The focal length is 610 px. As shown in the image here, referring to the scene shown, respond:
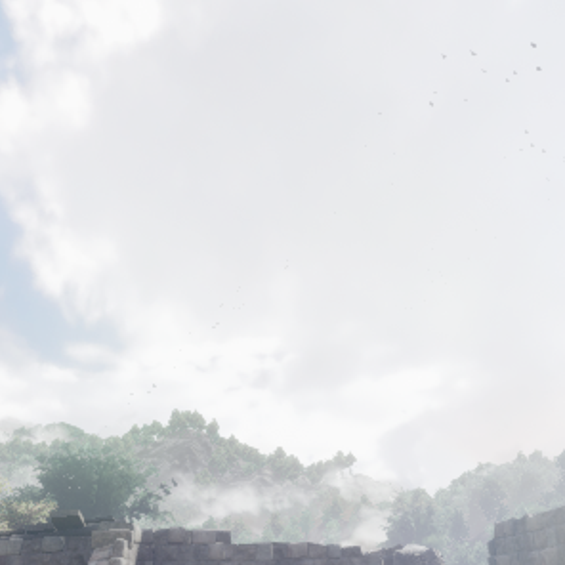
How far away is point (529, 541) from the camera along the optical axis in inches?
523

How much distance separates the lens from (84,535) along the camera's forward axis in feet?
54.5

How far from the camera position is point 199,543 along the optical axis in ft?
53.3

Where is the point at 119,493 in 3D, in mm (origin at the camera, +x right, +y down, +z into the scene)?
(-9792, 13542, 39298)

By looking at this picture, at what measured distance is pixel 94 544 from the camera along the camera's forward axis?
42.6 feet

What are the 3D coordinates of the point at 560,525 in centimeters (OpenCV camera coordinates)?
(611, 540, 1221)

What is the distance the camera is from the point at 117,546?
12.5 meters

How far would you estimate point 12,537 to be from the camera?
53.9 feet

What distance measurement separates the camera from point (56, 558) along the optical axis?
15.8m

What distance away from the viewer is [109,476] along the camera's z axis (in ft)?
135

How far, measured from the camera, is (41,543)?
52.2 feet
